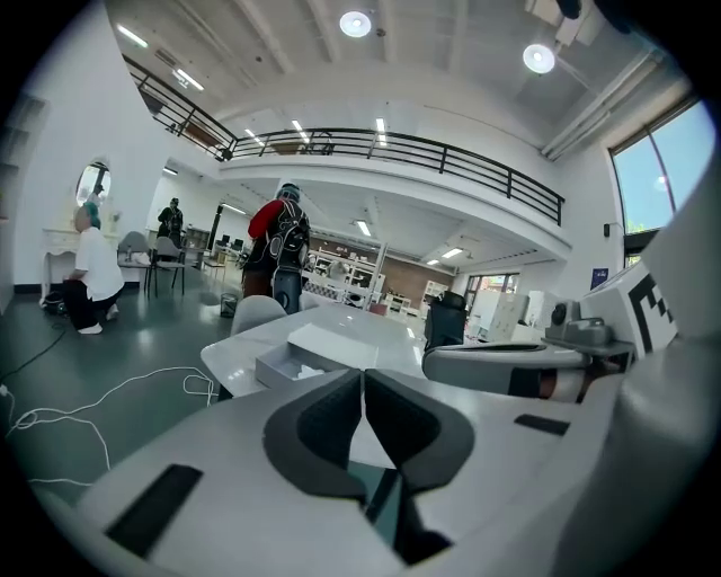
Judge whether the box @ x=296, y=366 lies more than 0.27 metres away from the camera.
Yes
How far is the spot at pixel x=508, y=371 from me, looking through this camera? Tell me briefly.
The spot at pixel x=508, y=371 is at a depth of 0.07 metres.
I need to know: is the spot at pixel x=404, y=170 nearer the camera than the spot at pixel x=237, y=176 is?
Yes
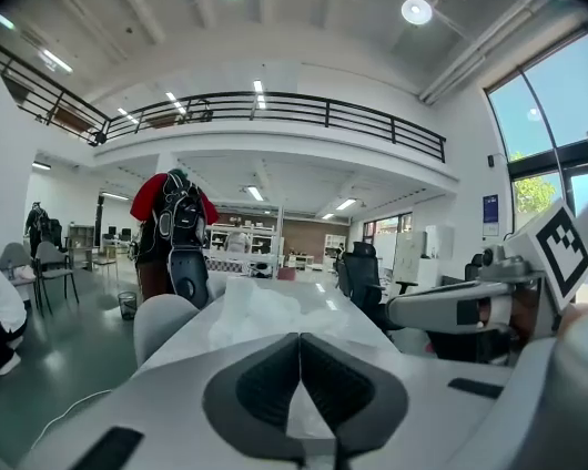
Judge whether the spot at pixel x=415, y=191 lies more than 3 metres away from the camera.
Yes
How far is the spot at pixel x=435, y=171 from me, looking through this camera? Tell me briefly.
The spot at pixel x=435, y=171 is at a depth of 2.53 metres.
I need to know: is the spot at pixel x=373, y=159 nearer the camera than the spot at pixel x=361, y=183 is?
Yes
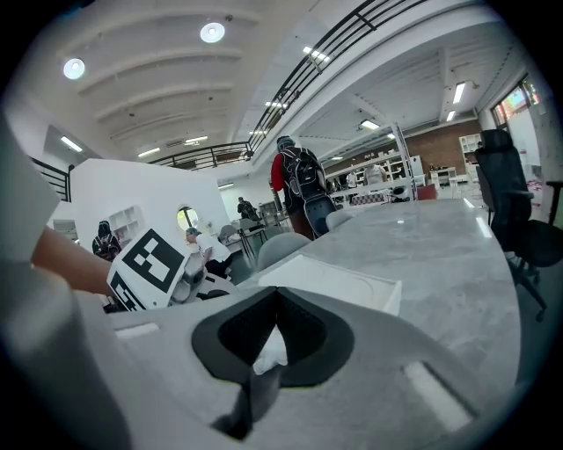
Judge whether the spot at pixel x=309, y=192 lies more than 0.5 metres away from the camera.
Yes
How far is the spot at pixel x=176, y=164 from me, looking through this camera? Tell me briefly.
The spot at pixel x=176, y=164 is at a depth of 3.73 metres.
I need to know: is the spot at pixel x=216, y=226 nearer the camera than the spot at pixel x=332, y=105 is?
No
